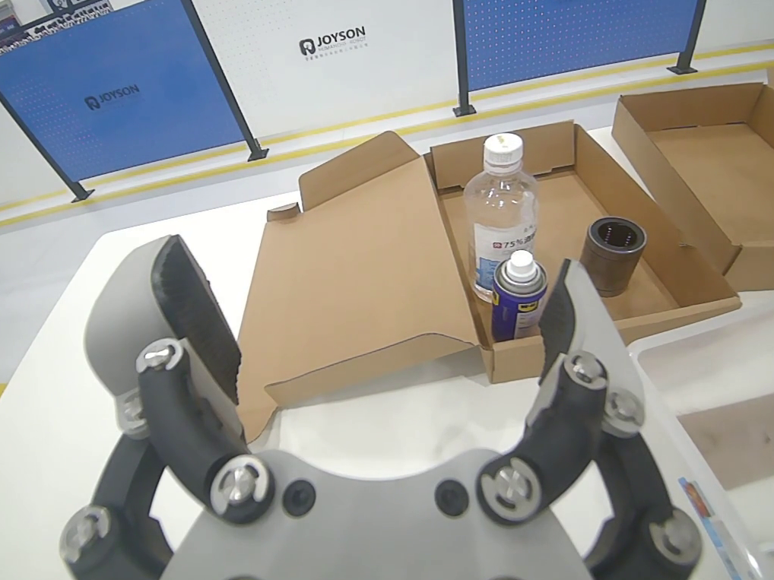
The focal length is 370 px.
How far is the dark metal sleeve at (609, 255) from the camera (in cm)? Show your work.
True span ≈ 4.9 cm
Edge pixels: (584, 245), (635, 266)
Apparent span = √((635 - 584)² + (266 - 245)²) = 55 px
Depth = focal length · true span / apparent span = 370 · 4.9 / 55 = 33.0 cm
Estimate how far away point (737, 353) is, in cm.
30.9
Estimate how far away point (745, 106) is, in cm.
50.5
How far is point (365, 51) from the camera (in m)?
2.189
